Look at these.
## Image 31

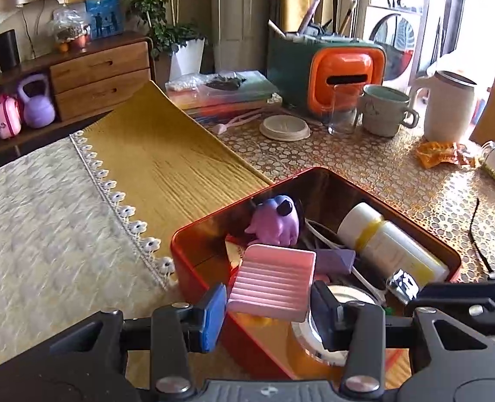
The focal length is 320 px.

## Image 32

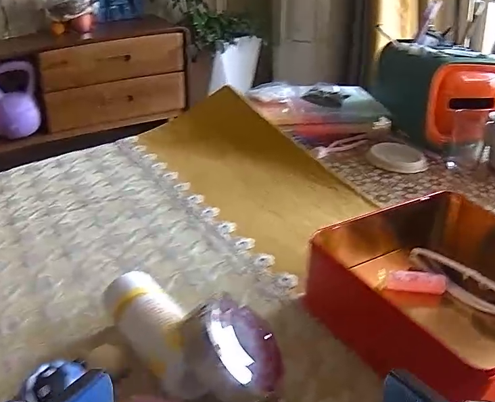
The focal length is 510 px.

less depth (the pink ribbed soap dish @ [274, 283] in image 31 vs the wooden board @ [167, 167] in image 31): the pink ribbed soap dish
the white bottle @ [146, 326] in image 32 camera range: 33.3 centimeters
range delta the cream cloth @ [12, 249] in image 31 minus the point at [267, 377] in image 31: 13.2 centimeters
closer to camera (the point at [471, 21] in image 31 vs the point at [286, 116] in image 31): the point at [286, 116] in image 31
